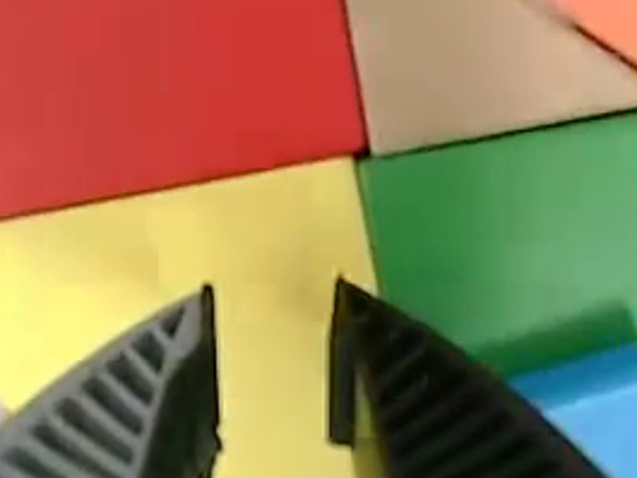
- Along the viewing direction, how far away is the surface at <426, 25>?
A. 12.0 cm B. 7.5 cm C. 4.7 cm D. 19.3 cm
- A
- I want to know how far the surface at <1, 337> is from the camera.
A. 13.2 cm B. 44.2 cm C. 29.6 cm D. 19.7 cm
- A
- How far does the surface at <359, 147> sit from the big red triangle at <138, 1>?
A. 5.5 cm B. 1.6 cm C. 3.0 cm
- C
